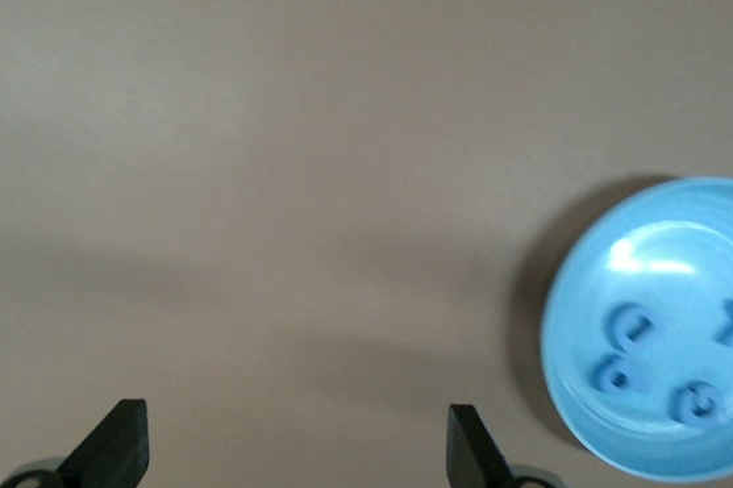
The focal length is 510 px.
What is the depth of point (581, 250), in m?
0.318
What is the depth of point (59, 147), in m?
0.310
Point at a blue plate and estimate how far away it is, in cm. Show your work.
Location: (646, 317)
Opposite edges: (644, 191), (644, 476)
Apparent span = 476 - 191 = 285 px
Physical span ~ 18.7 cm
Distance = focal length * physical span / apparent span = 510 * 18.7 / 285 = 33.5 cm
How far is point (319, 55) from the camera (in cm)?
31.2
